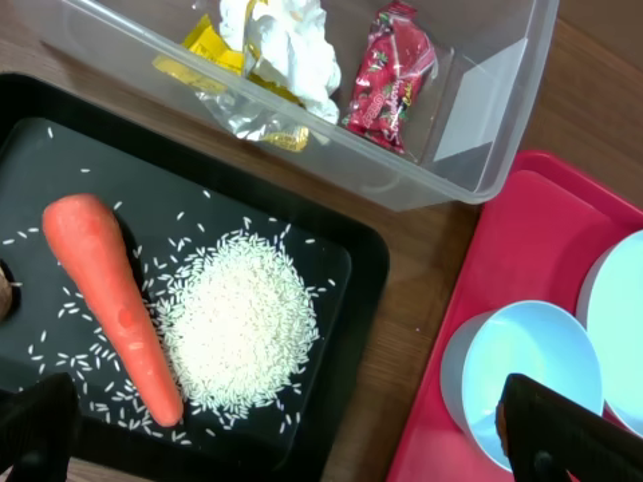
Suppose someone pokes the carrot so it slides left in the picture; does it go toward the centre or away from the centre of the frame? Away from the centre.
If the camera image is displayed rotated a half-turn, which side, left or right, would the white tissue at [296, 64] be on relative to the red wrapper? Right.
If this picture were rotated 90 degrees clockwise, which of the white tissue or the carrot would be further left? The carrot.
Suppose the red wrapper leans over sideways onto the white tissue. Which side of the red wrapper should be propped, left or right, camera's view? Left.
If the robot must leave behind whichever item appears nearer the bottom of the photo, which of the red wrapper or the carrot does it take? The red wrapper.
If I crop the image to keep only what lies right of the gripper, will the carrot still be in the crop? No.
